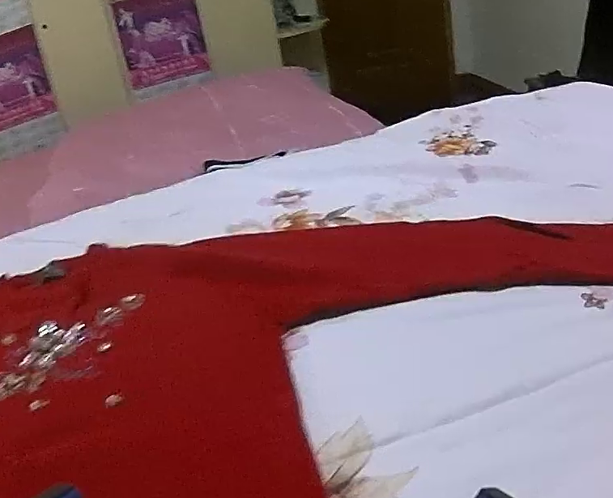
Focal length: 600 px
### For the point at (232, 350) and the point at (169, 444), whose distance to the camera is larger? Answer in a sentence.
It's the point at (232, 350).

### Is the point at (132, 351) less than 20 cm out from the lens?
No

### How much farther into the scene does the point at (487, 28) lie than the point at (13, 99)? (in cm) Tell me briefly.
Roughly 75.2 cm farther from the camera.

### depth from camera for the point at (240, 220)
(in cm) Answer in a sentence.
The camera is 64.8 cm from the point at (240, 220).

